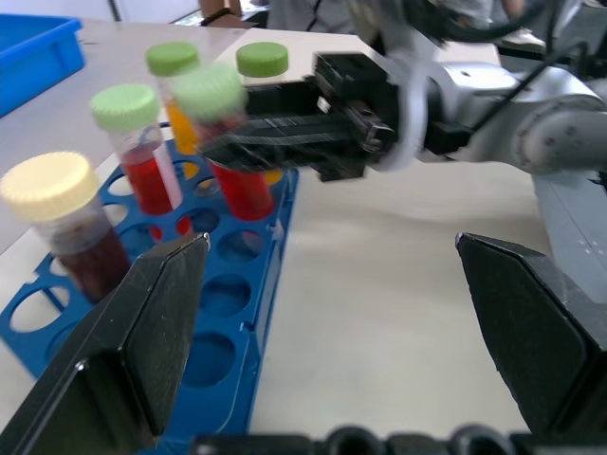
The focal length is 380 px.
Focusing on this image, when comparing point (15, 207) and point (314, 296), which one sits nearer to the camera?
point (15, 207)

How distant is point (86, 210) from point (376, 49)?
18.0 centimetres

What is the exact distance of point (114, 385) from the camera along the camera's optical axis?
6.0 cm

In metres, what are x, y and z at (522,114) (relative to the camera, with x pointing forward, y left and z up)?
(0.213, -0.127, 0.066)

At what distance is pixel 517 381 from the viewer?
0.248ft

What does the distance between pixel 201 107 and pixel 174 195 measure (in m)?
0.083

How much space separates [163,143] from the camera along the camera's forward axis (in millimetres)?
223

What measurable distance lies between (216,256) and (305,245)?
0.259ft

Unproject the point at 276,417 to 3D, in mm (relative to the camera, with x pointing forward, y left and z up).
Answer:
(187, 13, -95)

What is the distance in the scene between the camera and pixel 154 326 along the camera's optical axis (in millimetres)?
67

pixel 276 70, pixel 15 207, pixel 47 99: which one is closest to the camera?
pixel 15 207

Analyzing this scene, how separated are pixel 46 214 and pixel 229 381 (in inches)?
3.96

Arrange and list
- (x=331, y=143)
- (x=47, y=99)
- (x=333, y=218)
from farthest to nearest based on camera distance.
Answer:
1. (x=47, y=99)
2. (x=333, y=218)
3. (x=331, y=143)

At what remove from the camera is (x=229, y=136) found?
17.5 cm

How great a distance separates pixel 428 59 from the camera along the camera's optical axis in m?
0.208

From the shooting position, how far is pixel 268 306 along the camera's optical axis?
0.717ft

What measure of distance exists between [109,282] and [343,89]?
15.3 centimetres

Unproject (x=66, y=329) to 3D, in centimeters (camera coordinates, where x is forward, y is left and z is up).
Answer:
(18.7, 11.9, -5.1)

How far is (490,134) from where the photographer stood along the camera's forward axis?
0.221 m

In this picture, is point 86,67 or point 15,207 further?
point 86,67

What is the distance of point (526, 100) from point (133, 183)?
0.234 metres

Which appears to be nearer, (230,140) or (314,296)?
(230,140)

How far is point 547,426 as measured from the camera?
0.068 m
